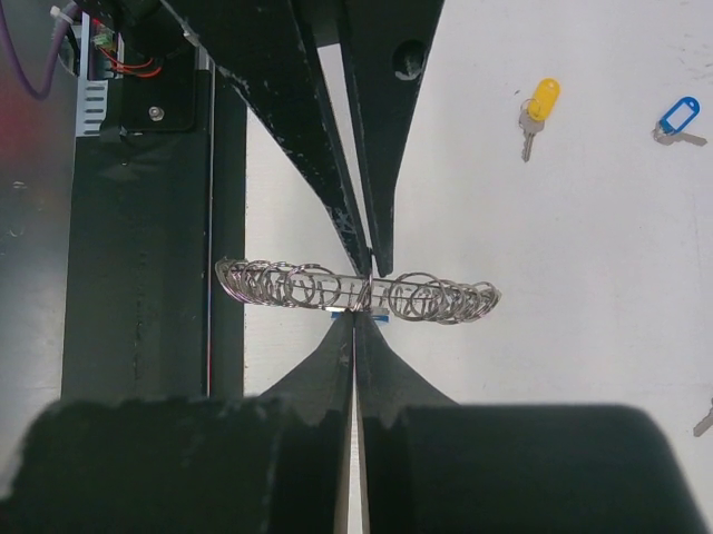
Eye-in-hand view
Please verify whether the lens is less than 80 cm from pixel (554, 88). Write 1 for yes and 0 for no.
1
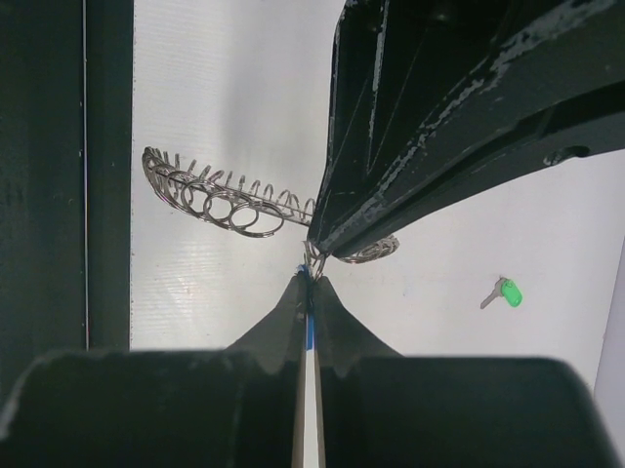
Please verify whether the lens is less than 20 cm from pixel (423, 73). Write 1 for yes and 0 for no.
1
